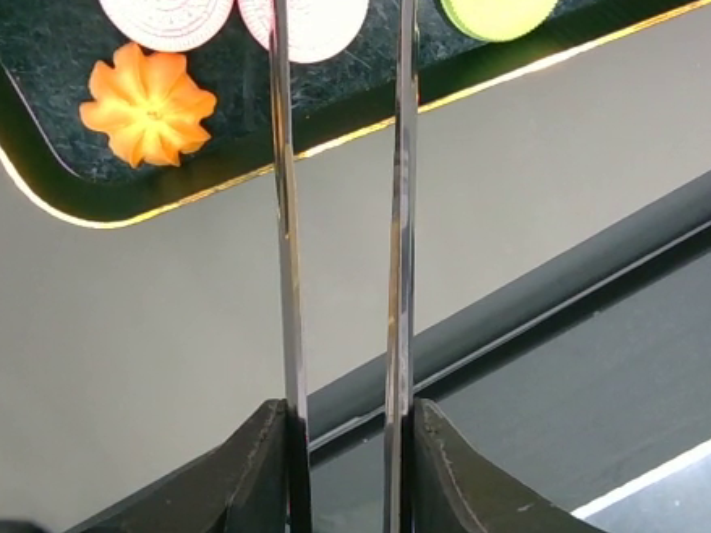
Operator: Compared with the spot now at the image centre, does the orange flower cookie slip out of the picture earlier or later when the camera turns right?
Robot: Earlier.
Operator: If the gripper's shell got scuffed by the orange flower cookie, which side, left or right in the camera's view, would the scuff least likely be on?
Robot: Right.
